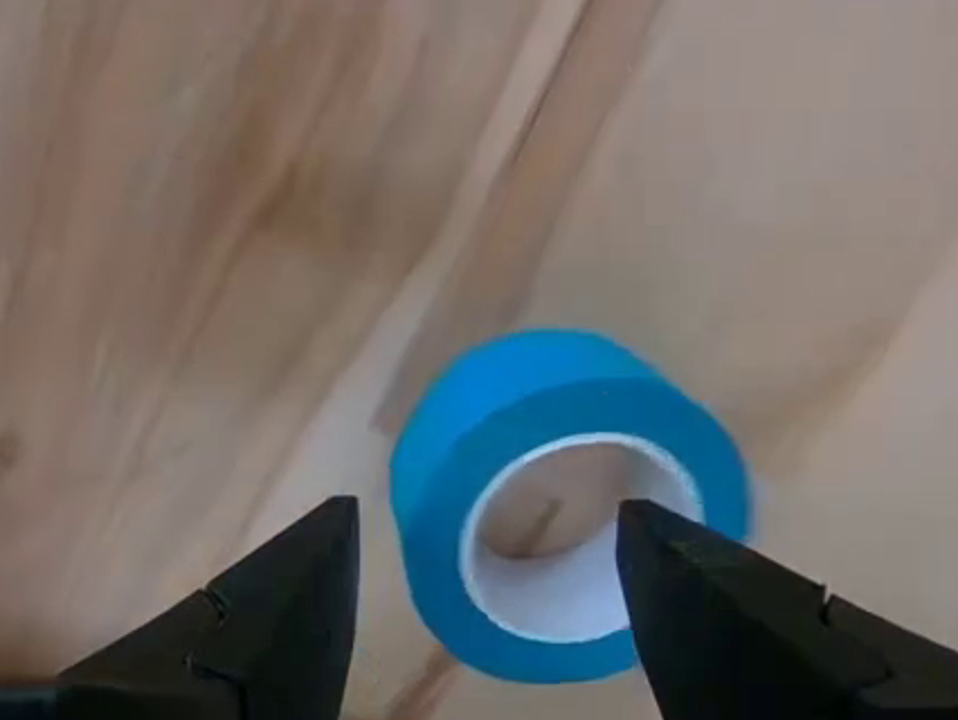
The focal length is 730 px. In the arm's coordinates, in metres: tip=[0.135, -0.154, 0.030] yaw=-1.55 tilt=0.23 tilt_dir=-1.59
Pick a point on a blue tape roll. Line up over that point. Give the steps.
Blue tape roll: pixel (570, 536)
Spot straight below the gripper: (468, 506)
Offset right in the picture ≈ 0.030 m
Offset up in the picture ≈ -0.025 m
Picture right, in the arm's axes = (cos(yaw), sin(yaw)) = (cos(-1.55), sin(-1.55)) = (0.021, -1.000)
Picture up, in the arm's axes = (-sin(yaw), cos(yaw)) = (1.000, 0.021)
Move = offset right × picture right + offset up × picture up = 0.030 × (0.021, -1.000) + (-0.025) × (1.000, 0.021) = (-0.024, -0.031) m
New position = tip + move = (0.135, -0.154) + (-0.024, -0.031) = (0.111, -0.185) m
Distance to move = √((-0.024)² + (-0.031)²) = 0.039 m
Lined up before moving (within 0.02 m)? 0.039 ≥ 0.02, so no
